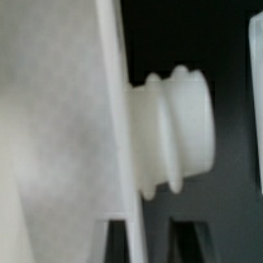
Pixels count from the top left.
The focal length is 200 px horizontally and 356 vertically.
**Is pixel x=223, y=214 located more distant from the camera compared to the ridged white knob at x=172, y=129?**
yes

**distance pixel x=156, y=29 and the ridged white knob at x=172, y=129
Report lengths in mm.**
approximately 35 mm

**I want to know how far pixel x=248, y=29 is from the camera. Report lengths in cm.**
approximately 9.3 cm

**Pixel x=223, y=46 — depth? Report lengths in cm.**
approximately 9.4 cm

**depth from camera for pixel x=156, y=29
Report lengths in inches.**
approximately 3.6 in

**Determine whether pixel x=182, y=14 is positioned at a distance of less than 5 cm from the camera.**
no

